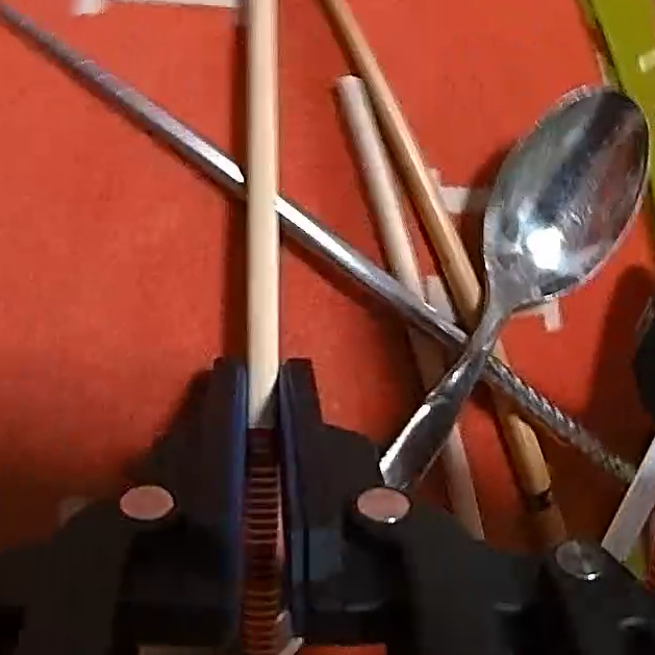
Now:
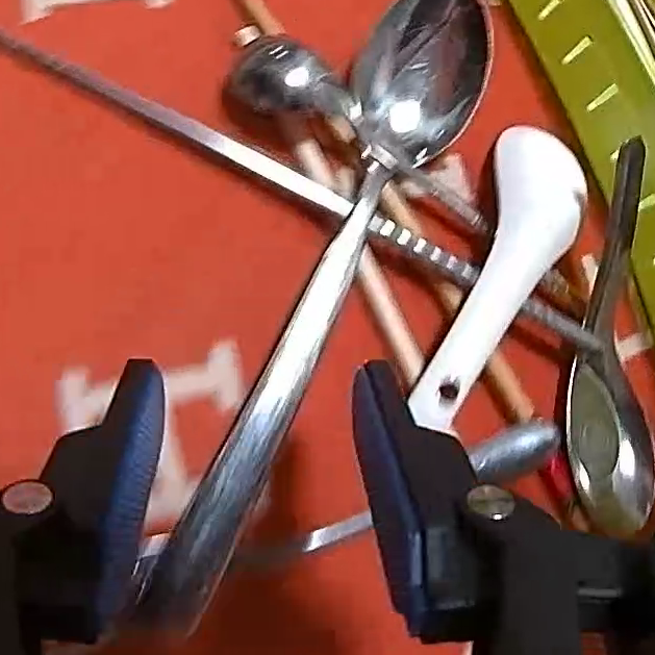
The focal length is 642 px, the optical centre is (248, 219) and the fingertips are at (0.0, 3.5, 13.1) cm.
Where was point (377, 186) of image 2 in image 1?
[497, 325]
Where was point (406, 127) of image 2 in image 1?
[548, 263]
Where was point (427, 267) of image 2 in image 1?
[508, 401]
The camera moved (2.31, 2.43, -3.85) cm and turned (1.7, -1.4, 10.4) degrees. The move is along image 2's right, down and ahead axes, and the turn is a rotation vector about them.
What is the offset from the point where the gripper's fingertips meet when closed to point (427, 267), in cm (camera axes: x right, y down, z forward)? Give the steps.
Same point in image 1: (508, 401)
Lens distortion: too large to triangulate
Estimated depth ~ 17.9 cm
Right of the camera = (x - centre x) * depth / focal length = (427 - 248) * 17.9 / 642 = 5.0 cm
Down from the camera = (y - centre y) * depth / focal length = (267 - 219) * 17.9 / 642 = 1.3 cm
From the fingertips = (right, down, depth) - fingertips = (5.0, 1.3, 17.9) - (0.0, 3.5, 13.1) = (5.0, -2.2, 4.8) cm
Would closing now pinch that exact spot? no
